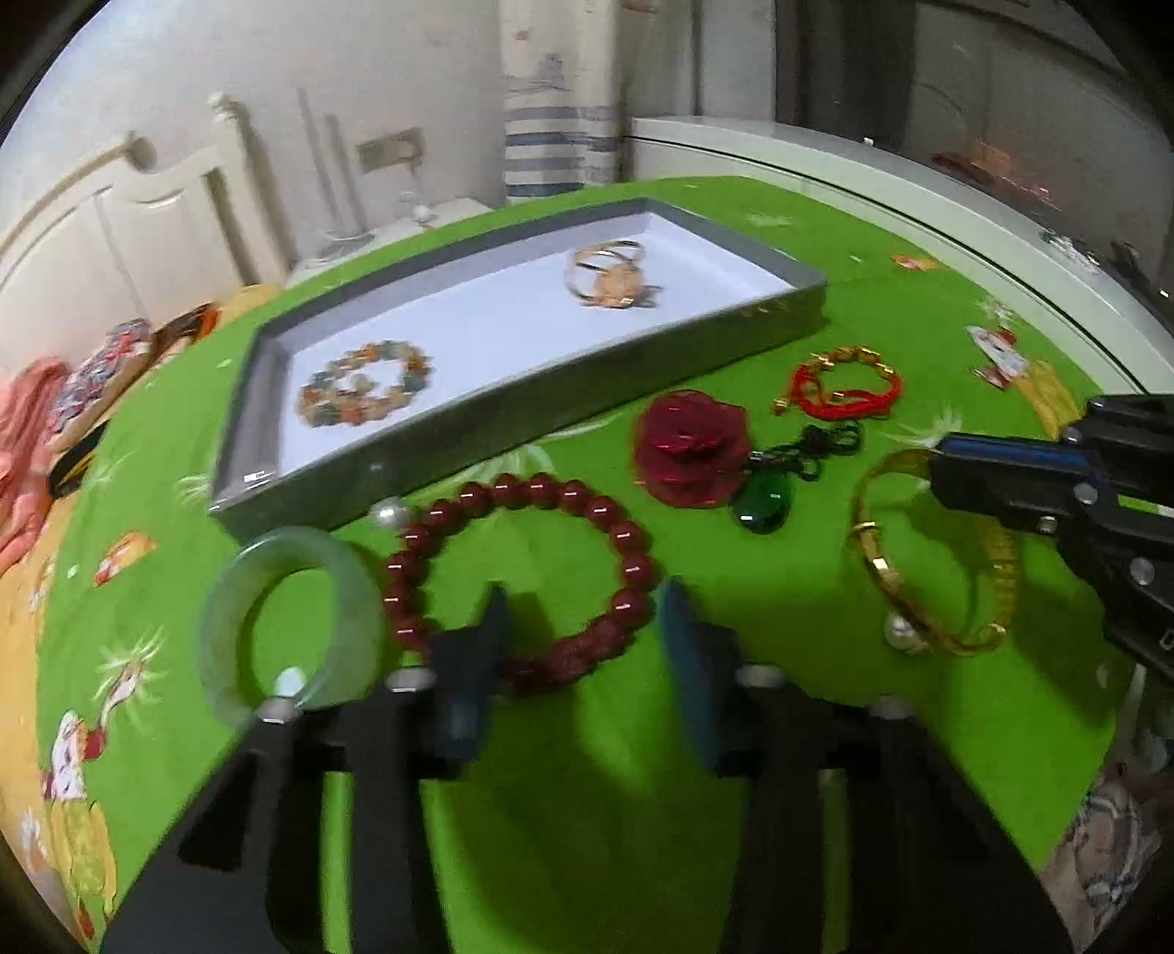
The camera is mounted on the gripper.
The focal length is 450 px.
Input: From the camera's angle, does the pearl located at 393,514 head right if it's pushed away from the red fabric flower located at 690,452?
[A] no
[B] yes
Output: [A] no
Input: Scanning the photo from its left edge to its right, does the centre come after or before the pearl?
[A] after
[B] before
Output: [A] after
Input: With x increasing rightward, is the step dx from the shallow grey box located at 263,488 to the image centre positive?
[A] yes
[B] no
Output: [A] yes
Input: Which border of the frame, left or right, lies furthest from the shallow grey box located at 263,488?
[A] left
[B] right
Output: [B] right
